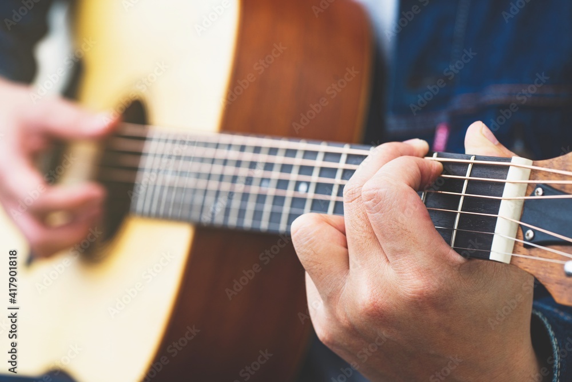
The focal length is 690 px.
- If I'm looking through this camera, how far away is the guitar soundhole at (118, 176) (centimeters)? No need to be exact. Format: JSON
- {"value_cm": 42}
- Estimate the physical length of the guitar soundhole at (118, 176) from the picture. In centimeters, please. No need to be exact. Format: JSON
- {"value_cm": 10}
